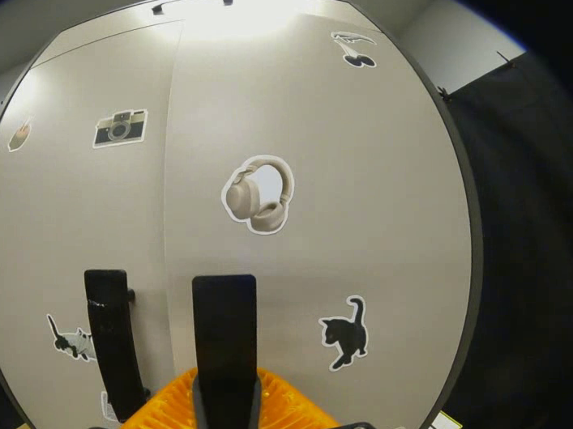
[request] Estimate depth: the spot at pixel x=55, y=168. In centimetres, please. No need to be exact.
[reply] 17
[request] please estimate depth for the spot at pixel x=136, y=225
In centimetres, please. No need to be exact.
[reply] 17
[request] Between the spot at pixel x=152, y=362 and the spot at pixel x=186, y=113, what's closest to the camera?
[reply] spot at pixel x=152, y=362
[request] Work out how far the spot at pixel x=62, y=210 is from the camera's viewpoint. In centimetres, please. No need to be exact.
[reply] 16
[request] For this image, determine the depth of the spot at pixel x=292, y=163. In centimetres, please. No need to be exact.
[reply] 18
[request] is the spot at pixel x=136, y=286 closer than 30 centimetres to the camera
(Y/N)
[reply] Y
